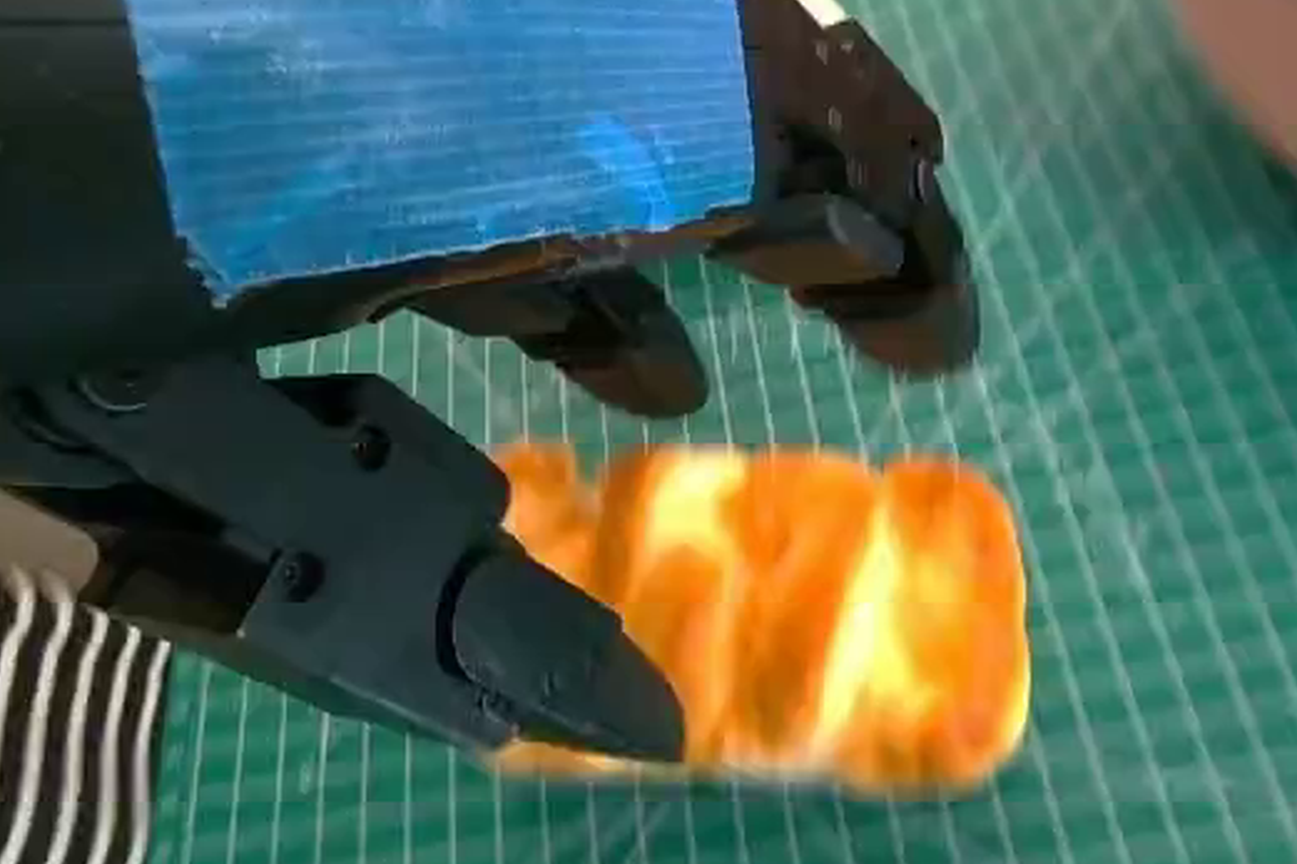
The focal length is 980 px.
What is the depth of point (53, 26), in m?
0.048
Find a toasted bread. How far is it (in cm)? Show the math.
Pixel: (795, 626)
Endpoints: (755, 776), (766, 448)
Apparent size = √((766 − 755)² + (776 − 448)²) = 328 px
Physical size ≈ 5.5 cm
Depth = focal length × physical size / apparent size = 980 × 5.5 / 328 = 16.4 cm
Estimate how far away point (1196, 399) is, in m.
0.208
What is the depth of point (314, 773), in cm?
20.5
